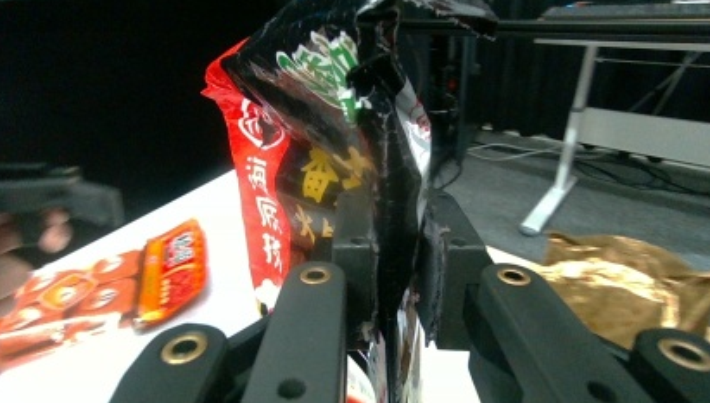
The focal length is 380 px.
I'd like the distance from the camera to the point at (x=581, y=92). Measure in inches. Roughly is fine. 57 in
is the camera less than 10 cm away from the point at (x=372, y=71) Yes
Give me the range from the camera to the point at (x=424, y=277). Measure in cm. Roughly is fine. 9 cm
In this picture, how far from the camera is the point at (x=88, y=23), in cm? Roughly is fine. 103 cm
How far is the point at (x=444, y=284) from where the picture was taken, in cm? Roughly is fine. 8 cm
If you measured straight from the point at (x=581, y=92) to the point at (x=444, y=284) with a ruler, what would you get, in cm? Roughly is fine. 167 cm
